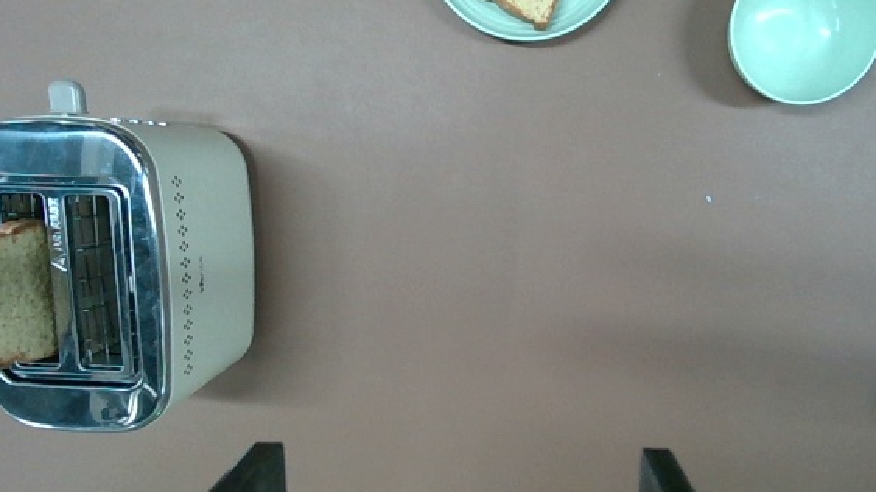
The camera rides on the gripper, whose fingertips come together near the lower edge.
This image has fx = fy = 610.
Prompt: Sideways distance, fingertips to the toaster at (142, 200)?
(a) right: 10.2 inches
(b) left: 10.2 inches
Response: b

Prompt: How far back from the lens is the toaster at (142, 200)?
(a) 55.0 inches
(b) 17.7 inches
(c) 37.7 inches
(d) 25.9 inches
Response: b

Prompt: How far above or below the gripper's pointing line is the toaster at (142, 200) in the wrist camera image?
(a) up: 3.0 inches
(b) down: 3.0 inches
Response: a

